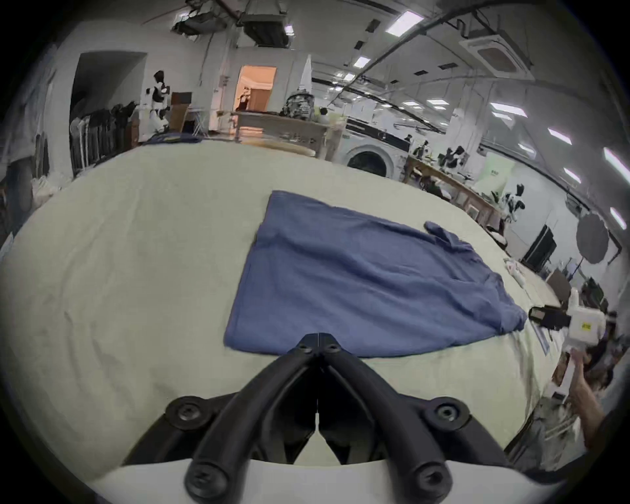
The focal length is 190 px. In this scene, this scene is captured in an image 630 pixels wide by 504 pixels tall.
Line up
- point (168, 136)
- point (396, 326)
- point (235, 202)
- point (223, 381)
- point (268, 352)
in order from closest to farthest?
point (223, 381) < point (268, 352) < point (396, 326) < point (235, 202) < point (168, 136)

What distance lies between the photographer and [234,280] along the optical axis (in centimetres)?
19.9

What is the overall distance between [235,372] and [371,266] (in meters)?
0.232

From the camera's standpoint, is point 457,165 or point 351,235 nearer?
point 351,235

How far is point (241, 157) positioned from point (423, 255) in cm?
64.1

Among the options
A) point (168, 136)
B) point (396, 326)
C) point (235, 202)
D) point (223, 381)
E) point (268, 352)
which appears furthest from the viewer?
point (168, 136)

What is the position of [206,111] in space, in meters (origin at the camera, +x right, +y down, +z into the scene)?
(-3.108, -4.039, 3.732)

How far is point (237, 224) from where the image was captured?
27.5 cm

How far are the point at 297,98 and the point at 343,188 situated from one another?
4.204 ft

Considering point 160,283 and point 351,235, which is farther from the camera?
point 351,235

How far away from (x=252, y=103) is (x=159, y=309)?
6697 mm

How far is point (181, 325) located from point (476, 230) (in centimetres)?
124.5

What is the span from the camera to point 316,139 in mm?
1395

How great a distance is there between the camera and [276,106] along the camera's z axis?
4547mm

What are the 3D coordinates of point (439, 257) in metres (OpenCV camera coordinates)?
(0.291, 0.011, 0.376)

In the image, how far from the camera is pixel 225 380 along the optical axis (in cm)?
12.0

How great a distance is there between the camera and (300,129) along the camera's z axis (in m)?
1.267

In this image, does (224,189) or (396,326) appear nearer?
(396,326)

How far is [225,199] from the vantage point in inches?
12.65

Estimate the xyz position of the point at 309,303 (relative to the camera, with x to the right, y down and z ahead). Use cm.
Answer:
(-0.6, 5.8, 20.6)

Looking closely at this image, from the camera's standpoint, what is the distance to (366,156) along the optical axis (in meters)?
1.336

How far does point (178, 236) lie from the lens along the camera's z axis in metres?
0.218

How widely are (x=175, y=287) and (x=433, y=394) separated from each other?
31.7 cm
